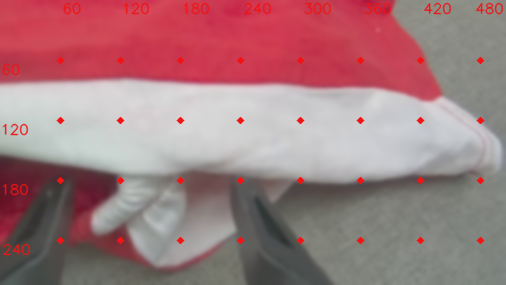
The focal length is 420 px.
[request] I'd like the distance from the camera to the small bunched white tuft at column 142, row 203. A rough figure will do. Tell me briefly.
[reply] Its depth is about 10 cm.
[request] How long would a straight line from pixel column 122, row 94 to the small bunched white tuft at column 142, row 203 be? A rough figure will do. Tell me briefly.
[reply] Roughly 3 cm in a straight line.
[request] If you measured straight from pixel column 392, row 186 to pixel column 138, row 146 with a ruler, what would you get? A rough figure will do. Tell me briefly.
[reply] They're about 12 cm apart.
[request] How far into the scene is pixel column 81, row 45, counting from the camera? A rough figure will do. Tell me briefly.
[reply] 9 cm or so.
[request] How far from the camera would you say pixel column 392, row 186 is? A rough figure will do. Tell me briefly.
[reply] About 17 cm from the camera.
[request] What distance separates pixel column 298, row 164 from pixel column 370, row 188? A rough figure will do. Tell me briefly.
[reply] It comes to 6 cm.
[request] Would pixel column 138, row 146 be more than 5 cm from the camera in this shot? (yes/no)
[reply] Yes.
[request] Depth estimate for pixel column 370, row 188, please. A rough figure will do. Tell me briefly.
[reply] Around 17 cm.
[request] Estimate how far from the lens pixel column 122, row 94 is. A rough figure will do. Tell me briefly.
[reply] 9 cm from the camera.
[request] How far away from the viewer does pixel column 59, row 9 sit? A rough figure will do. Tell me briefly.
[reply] Close to 11 cm.
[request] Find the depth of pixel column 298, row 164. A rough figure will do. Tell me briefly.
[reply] The camera is 12 cm from pixel column 298, row 164.
